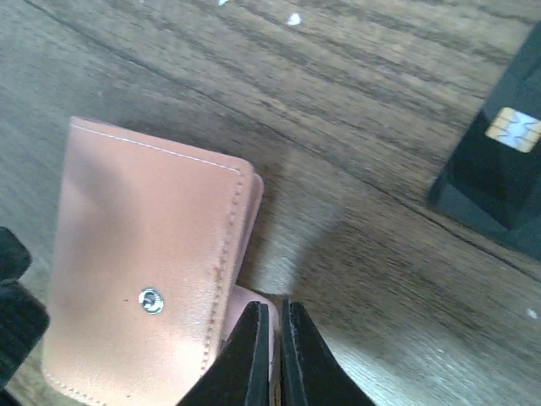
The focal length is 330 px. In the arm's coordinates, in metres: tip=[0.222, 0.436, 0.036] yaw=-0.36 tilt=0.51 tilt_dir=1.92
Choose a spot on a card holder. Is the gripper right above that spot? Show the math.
Card holder: pixel (156, 211)
Spot straight below the gripper: (292, 301)
Offset right in the picture ≈ -0.037 m
Offset up in the picture ≈ 0.031 m
Picture right, in the arm's axes = (cos(yaw), sin(yaw)) = (cos(-0.36), sin(-0.36)) = (0.936, -0.352)
Picture up, in the arm's axes = (-sin(yaw), cos(yaw)) = (0.352, 0.936)
Move = offset right × picture right + offset up × picture up = -0.037 × (0.936, -0.352) + 0.031 × (0.352, 0.936) = (-0.024, 0.042) m
Goal = tip + move = (0.222, 0.436) + (-0.024, 0.042) = (0.198, 0.478) m
Length of the move = √((-0.024)² + 0.042²) = 0.048 m
Lined up (within 0.02 m)? 0.048 ≥ 0.02, so no
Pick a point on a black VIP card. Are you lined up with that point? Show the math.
Black VIP card: pixel (487, 186)
Spot straight below the gripper: (292, 301)
Offset right in the picture ≈ 0.056 m
Offset up in the picture ≈ 0.039 m
Picture right, in the arm's axes = (cos(yaw), sin(yaw)) = (cos(-0.36), sin(-0.36)) = (0.936, -0.352)
Picture up, in the arm's axes = (-sin(yaw), cos(yaw)) = (0.352, 0.936)
Move = offset right × picture right + offset up × picture up = 0.056 × (0.936, -0.352) + 0.039 × (0.352, 0.936) = (0.066, 0.017) m
Goal = tip + move = (0.222, 0.436) + (0.066, 0.017) = (0.288, 0.453) m
Length of the move = √(0.066² + 0.017²) = 0.068 m
Lined up (within 0.02 m)? 0.068 ≥ 0.02, so no
